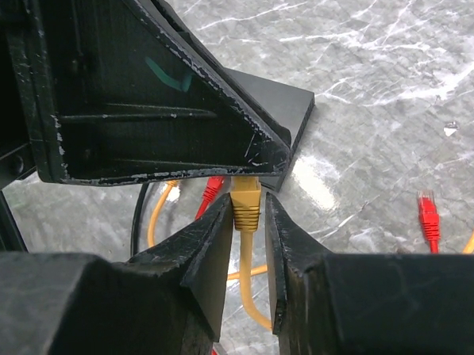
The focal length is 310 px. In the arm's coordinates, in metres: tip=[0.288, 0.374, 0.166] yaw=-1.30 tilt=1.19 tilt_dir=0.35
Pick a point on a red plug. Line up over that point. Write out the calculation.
Red plug: pixel (429, 216)
Going straight down, the gripper lands at: (248, 201)
Error right in the image ≈ 0.121 m
Error up in the image ≈ 0.008 m (measured parallel to the ground, though from here the point appears below the landing spot)
Image right, in the arm's axes = (cos(yaw), sin(yaw)) = (cos(-1.30), sin(-1.30)) = (0.267, -0.964)
Image up, in the arm's axes = (-sin(yaw), cos(yaw)) = (0.964, 0.267)
Move = error right × image right + error up × image up = 0.121 × (0.267, -0.964) + 0.008 × (0.964, 0.267) = (0.040, -0.115) m
New position = tip + move = (0.288, 0.374) + (0.040, -0.115) = (0.328, 0.259) m
Distance to move = √(0.040² + (-0.115)²) = 0.122 m
Lined up before moving (within 0.02 m)? 0.122 ≥ 0.02, so no
